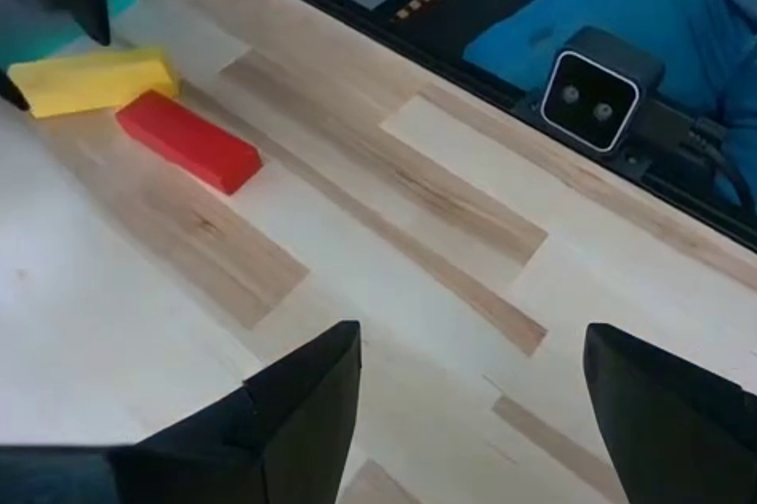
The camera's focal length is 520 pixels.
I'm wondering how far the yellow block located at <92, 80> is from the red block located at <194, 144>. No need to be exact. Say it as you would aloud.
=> Seventy-six millimetres
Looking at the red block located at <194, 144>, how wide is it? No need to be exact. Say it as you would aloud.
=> Twenty-seven millimetres
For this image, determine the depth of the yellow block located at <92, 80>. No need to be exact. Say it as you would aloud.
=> Two hundred seventy-three millimetres
